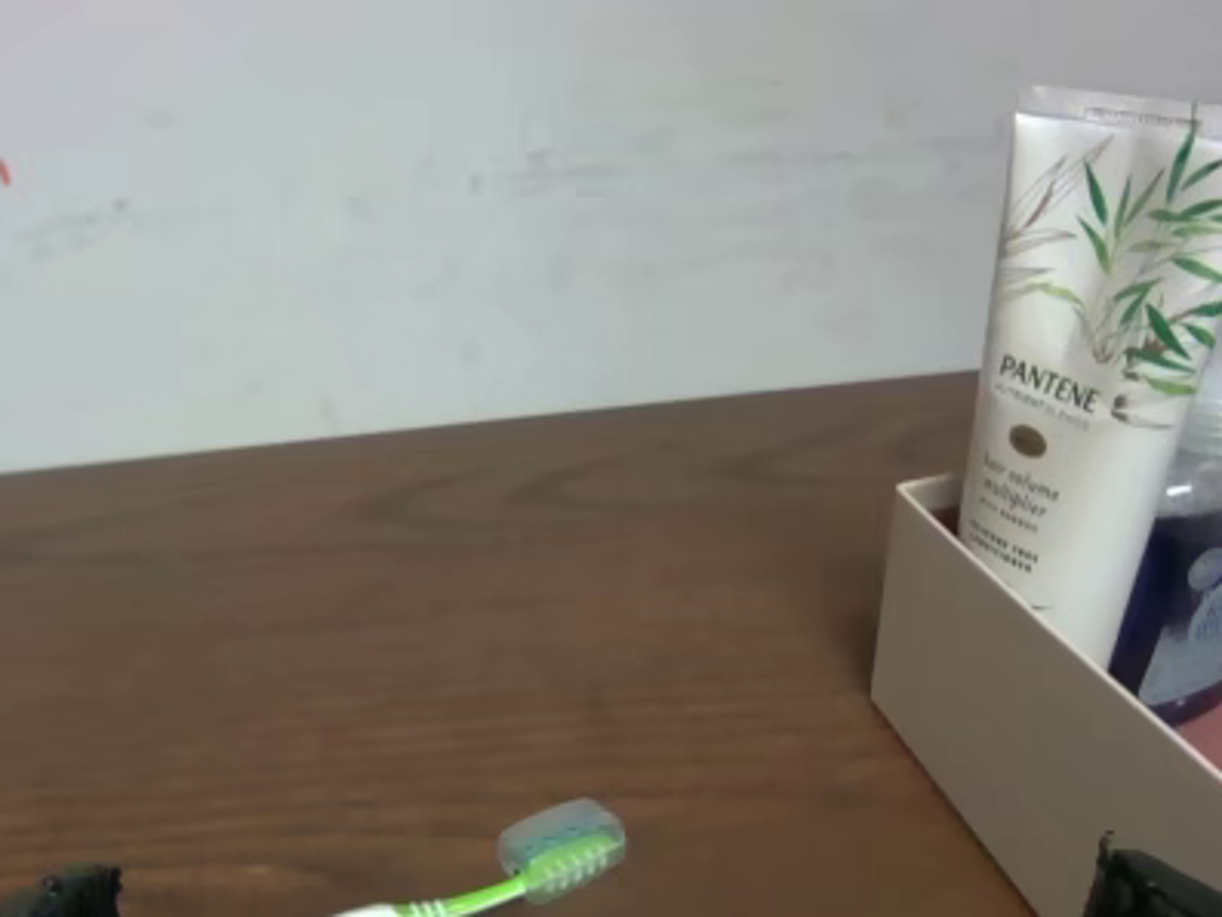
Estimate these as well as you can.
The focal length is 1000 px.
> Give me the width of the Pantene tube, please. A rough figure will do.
5 centimeters.
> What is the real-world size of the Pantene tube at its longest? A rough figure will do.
13 centimeters.
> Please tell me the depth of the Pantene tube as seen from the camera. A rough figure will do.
24 centimeters.
